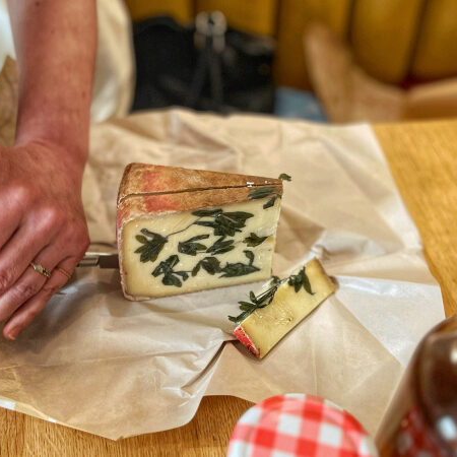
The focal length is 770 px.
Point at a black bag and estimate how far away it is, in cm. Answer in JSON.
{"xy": [202, 66], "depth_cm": 123.9}
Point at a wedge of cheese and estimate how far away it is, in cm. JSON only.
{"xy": [194, 229], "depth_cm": 58.8}
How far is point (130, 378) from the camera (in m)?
0.533
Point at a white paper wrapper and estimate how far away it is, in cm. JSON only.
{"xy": [192, 330], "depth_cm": 56.6}
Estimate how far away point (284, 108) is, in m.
1.332
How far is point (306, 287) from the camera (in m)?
0.586
